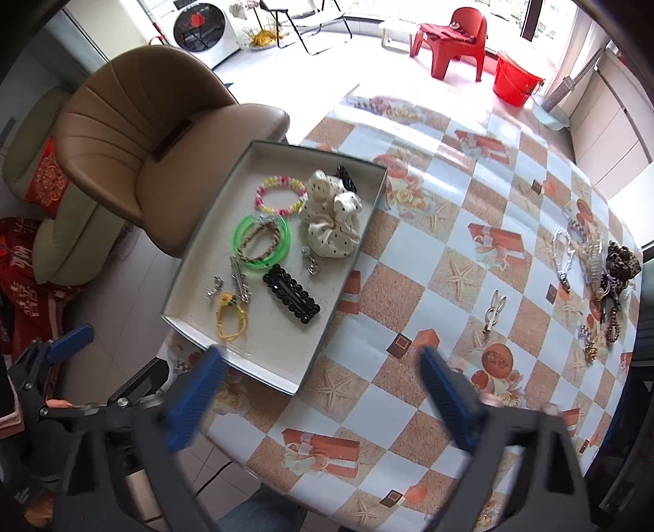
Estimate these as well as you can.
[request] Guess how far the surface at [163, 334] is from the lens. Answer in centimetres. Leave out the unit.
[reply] 94.6
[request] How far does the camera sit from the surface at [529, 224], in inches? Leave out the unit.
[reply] 10.7
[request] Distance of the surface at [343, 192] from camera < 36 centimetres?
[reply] Yes.
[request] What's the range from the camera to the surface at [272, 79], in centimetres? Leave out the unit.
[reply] 125.3
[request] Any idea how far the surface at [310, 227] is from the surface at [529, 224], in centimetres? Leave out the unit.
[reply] 32.5
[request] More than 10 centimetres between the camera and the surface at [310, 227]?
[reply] Yes.
